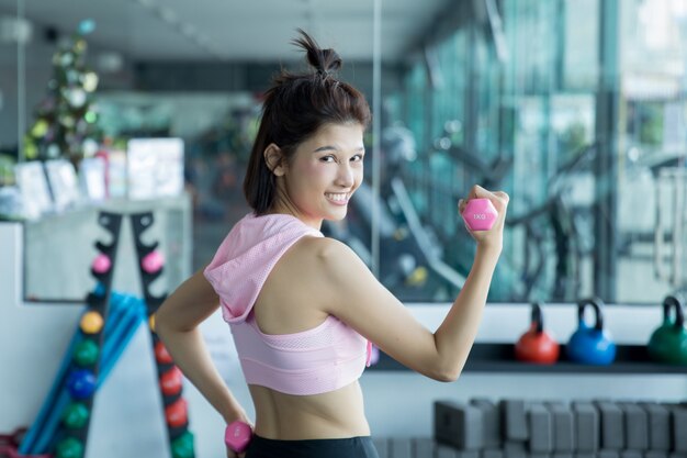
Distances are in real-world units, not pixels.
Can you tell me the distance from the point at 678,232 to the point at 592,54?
1.50 m

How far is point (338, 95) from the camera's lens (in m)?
1.54

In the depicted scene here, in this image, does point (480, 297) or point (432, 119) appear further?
point (432, 119)

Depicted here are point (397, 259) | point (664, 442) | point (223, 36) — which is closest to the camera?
point (664, 442)

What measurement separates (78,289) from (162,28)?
293 centimetres

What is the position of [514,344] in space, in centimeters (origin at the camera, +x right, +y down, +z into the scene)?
(59, 40, 367)

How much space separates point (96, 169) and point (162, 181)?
475 mm

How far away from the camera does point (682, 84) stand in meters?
5.18

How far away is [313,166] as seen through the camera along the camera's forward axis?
4.97 feet

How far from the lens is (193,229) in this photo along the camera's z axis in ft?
19.5

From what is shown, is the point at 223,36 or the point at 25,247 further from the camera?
the point at 223,36

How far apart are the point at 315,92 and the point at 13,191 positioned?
3.20 metres

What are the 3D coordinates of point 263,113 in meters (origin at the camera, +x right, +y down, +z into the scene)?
(-0.12, -0.17, 1.59)

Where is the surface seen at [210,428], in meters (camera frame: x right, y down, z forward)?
(-0.46, 0.70, 3.69)

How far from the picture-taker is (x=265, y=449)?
5.12 feet

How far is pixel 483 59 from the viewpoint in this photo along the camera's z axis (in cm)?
592

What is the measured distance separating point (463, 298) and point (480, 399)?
7.06ft

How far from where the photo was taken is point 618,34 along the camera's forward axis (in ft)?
17.7

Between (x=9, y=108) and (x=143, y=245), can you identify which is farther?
(x=9, y=108)

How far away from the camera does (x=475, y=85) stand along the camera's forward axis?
5.91 m

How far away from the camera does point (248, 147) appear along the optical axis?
638 centimetres

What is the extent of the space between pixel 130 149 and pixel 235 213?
2.38 ft

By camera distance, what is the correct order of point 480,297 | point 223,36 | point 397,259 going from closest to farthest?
point 480,297
point 397,259
point 223,36
